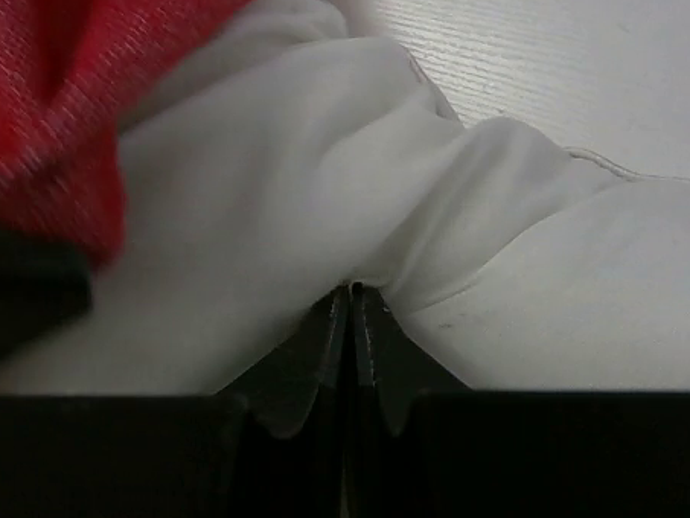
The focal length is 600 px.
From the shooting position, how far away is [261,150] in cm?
14.8

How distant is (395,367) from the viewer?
0.308ft

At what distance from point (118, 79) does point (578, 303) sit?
0.133 meters

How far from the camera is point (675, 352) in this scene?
17.3 centimetres

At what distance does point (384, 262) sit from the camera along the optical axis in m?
0.153

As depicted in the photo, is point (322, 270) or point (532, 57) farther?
point (532, 57)

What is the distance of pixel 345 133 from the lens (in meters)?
0.158

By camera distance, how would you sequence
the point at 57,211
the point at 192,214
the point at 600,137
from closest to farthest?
1. the point at 57,211
2. the point at 192,214
3. the point at 600,137

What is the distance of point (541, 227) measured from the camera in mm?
175

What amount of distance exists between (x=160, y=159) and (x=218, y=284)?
0.105 feet

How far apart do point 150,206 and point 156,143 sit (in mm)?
15

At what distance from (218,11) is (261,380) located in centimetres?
9.3

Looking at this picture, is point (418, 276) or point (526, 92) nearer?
point (418, 276)

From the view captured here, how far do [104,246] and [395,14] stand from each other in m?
0.206

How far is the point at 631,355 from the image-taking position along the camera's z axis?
171 millimetres

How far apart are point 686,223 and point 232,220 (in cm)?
14.9

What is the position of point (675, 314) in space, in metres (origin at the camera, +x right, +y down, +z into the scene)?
(0.098, 0.016, 0.177)

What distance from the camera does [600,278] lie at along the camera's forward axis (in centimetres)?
17.5

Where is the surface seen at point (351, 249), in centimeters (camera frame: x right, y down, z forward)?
(0.2, -0.2, 14.7)

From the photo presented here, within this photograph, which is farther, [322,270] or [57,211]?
[322,270]

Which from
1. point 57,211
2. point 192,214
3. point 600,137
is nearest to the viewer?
point 57,211

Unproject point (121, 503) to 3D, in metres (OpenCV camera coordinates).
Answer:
(-0.013, 0.014, 0.035)

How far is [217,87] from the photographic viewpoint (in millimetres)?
147
